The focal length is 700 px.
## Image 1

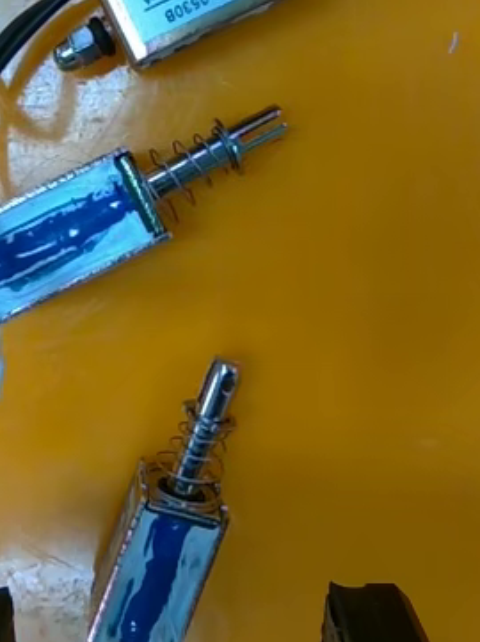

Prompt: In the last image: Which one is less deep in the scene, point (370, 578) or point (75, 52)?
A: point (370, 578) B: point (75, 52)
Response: B

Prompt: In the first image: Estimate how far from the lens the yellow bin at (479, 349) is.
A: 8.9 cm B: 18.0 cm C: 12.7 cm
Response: C

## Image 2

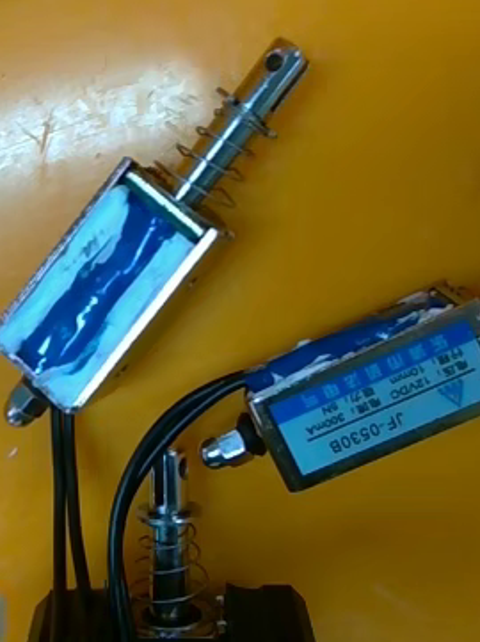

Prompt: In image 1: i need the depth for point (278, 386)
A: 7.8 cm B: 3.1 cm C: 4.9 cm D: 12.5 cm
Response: D

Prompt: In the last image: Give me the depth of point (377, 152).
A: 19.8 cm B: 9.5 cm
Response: B

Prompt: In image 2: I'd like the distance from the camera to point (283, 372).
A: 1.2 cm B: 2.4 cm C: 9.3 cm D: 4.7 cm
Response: C

